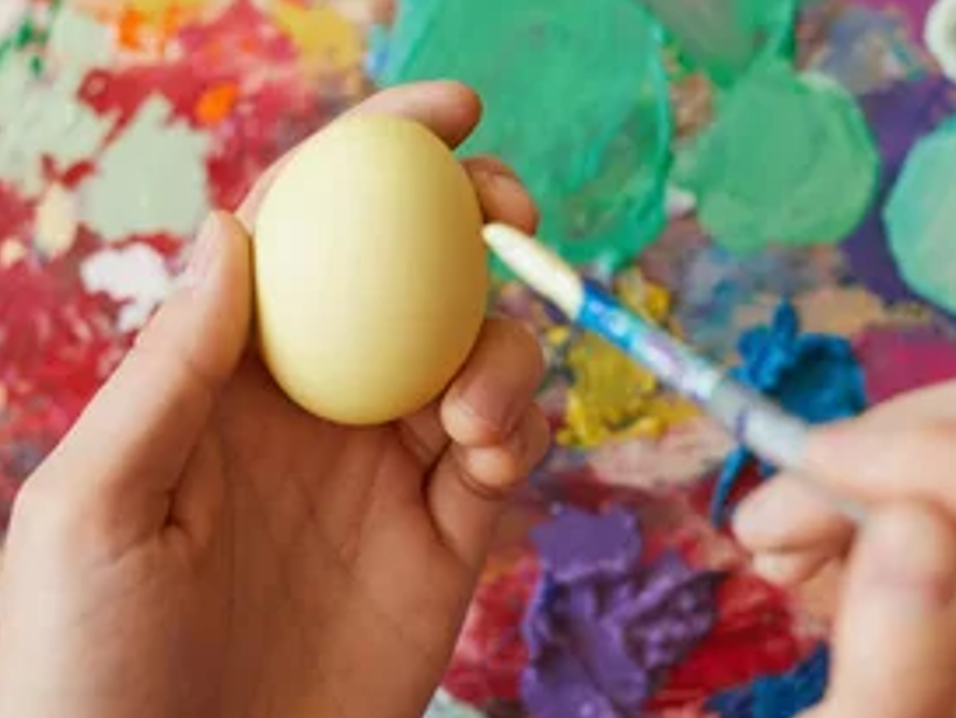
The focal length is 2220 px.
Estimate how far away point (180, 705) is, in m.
0.456
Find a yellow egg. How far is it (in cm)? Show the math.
Position in the image: (369, 271)
Edge pixels: (355, 422), (383, 117)
Size in the image = √((383 − 355)² + (422 − 117)²) = 306 px
Real size ≈ 6.2 cm
Distance from the camera = focal length × real size / size in the image = 2220 × 6.2 / 306 = 45.0 cm
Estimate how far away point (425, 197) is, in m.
0.445
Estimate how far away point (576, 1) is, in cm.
60.2
